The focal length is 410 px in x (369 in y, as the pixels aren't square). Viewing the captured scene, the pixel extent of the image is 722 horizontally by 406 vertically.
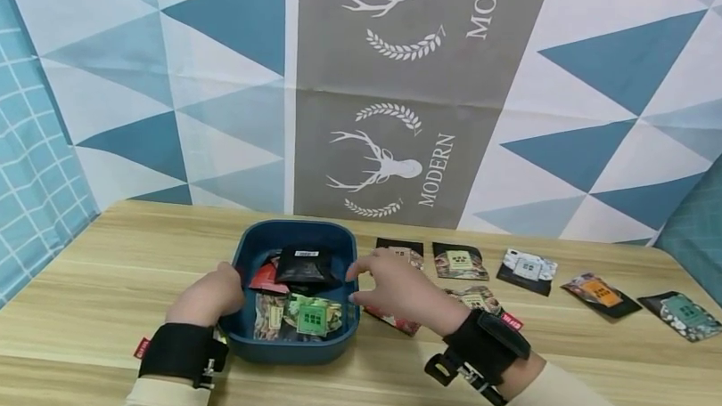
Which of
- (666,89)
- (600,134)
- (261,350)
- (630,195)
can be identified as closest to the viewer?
(261,350)

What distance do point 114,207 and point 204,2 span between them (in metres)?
0.421

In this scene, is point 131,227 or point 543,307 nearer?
point 543,307

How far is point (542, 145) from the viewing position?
0.646 m

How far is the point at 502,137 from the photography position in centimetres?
64.1

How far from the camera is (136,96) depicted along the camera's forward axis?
2.007ft

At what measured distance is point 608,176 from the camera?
0.665m

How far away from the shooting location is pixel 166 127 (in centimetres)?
79.4

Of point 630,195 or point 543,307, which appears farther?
point 630,195

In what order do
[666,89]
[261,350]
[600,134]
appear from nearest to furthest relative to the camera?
[261,350] < [666,89] < [600,134]

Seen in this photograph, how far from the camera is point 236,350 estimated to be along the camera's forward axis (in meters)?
0.478

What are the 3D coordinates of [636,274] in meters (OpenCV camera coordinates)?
(0.438, 0.128, 0.682)

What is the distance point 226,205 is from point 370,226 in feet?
0.878

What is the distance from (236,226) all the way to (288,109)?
23.8 centimetres

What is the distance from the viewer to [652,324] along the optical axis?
595 mm

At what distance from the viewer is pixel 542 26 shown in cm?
53.9

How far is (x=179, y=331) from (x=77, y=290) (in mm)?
277

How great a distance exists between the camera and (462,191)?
0.710 m

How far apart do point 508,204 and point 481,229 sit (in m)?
0.070

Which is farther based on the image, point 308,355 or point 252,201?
point 252,201

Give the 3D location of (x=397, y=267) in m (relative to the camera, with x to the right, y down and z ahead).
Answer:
(0.037, 0.073, 0.421)

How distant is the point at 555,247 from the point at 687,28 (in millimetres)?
383

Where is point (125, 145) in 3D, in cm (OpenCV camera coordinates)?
(-45.3, -12.3, 77.6)
